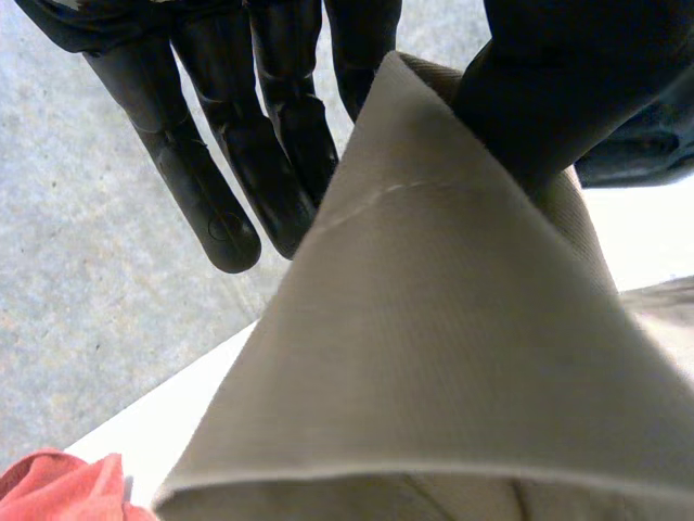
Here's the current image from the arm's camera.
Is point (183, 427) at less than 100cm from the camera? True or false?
true
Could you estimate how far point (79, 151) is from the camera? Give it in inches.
22.6in
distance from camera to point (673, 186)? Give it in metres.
0.481m
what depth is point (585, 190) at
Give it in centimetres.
57.9cm
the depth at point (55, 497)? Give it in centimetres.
36.6cm
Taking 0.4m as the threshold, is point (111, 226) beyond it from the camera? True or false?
true
